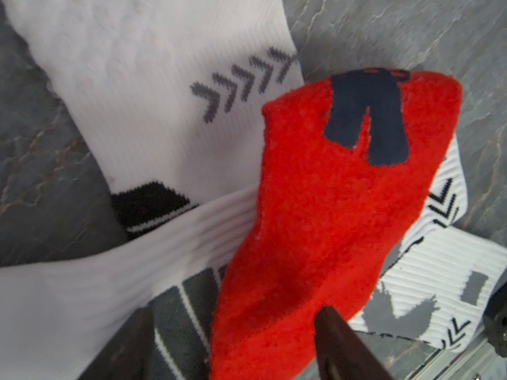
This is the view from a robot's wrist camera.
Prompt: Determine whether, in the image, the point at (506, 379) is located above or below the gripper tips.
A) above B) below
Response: B

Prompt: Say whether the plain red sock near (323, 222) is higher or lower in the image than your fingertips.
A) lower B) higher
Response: B

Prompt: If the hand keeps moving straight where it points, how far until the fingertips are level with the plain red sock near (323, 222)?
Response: 0.015 meters

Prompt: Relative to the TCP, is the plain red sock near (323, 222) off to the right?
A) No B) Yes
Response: B

